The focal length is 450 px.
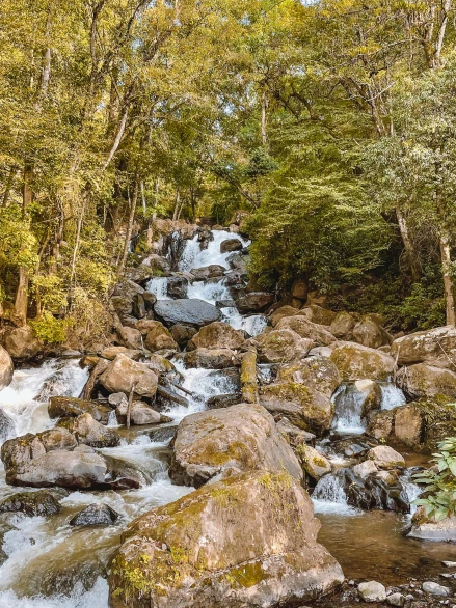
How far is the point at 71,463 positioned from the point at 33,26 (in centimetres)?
1092

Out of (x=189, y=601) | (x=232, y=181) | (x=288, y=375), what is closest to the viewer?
(x=189, y=601)

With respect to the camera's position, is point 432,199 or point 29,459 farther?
point 432,199

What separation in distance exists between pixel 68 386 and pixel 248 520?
31.5 ft

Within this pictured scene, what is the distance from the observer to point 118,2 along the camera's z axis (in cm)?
1629

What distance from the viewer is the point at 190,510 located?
193 inches

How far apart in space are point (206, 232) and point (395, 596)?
1114 inches

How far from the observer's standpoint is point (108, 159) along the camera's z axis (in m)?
15.9

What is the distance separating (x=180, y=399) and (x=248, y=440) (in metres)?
5.64

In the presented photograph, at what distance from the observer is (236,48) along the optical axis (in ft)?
73.6

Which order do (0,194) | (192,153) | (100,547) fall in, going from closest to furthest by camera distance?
(100,547)
(0,194)
(192,153)

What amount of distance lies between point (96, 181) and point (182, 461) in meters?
9.76

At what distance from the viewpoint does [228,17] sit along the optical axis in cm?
2232

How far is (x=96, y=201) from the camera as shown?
18.3 meters

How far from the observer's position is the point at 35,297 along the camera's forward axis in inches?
632

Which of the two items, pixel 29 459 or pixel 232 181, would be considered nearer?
pixel 29 459

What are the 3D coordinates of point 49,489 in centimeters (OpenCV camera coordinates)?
(-319, 332, 788)

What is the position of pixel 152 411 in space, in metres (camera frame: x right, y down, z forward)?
(-2.04, 2.91, 11.97)

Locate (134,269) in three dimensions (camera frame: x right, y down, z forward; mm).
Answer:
(-5238, -1921, 25299)

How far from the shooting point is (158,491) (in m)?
8.07

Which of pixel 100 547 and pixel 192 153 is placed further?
pixel 192 153

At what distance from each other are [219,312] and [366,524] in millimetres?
14652

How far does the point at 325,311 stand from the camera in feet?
63.2
